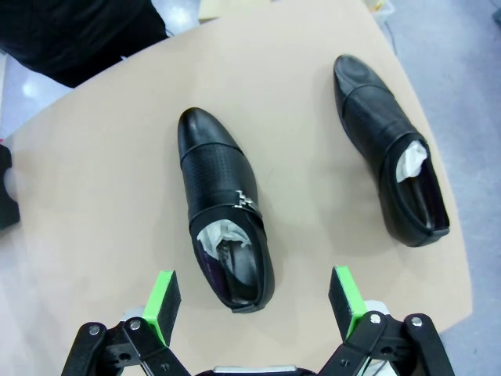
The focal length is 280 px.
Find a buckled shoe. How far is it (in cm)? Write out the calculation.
Pixel: (222, 211)
Endpoints: (188, 216), (257, 203)
Apparent span = sqrt((257 - 188)^2 + (216 - 203)^2) = 70 px
Actual span ≈ 7.9 cm
Depth = focal length * actual span / apparent span = 280 * 7.9 / 70 = 31.6 cm
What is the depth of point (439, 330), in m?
0.337
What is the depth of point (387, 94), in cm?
33.0
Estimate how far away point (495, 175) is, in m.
1.154
